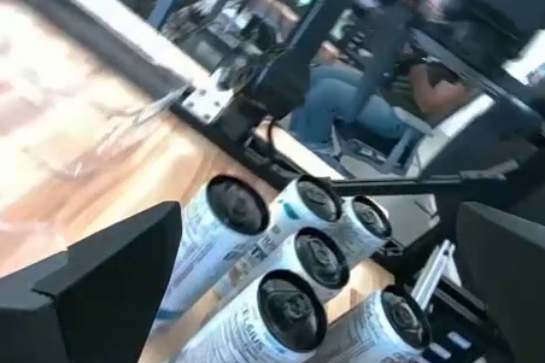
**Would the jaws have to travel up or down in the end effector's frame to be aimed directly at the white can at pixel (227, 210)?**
Down.

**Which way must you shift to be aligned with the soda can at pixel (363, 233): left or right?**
Right.

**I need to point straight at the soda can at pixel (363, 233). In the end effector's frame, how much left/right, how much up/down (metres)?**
Right by 0.060 m and down by 0.146 m.

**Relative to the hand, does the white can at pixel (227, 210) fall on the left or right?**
Left.

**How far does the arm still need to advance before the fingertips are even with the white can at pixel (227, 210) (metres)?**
About 0.145 m.

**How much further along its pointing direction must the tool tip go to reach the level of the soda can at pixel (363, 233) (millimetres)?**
About 232 mm.

